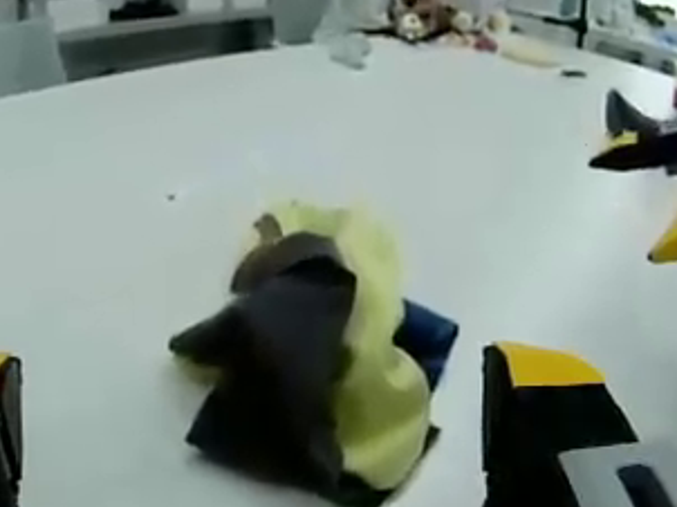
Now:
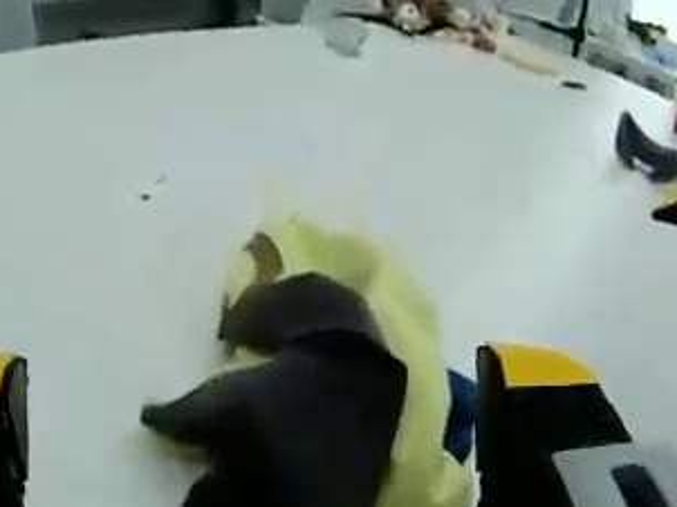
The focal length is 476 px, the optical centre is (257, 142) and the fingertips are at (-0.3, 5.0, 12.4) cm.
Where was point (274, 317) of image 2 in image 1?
[269, 263]
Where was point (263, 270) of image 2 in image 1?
[265, 237]
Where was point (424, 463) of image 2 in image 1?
[379, 357]
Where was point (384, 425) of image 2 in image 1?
[337, 319]
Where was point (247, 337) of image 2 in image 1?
[250, 283]
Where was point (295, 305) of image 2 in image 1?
[284, 252]
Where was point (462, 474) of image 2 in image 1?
[419, 372]
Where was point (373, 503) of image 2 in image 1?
[337, 386]
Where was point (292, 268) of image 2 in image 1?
[287, 231]
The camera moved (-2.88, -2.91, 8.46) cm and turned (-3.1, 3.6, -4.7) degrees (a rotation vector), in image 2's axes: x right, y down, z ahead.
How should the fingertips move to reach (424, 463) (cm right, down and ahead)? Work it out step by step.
Same point in image 1: (379, 357)
Lens distortion: too large to triangulate
Depth by eye ≈ 15.8 cm
Right of the camera ≈ 7.1 cm
Down from the camera ≈ 13.6 cm
Offset = (right, down, depth) - fingertips = (7.1, 13.6, 15.8) - (-0.3, 5.0, 12.4) = (7.4, 8.6, 3.4) cm
Would closing now pinch that exact spot? no
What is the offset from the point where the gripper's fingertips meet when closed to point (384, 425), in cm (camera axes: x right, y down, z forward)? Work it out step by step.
Same point in image 1: (337, 319)
Lens distortion: too large to triangulate
Depth by eye ≈ 15.6 cm
Right of the camera ≈ 4.9 cm
Down from the camera ≈ 11.0 cm
Offset = (right, down, depth) - fingertips = (4.9, 11.0, 15.6) - (-0.3, 5.0, 12.4) = (5.2, 6.0, 3.2) cm
Would closing now pinch that exact spot? no
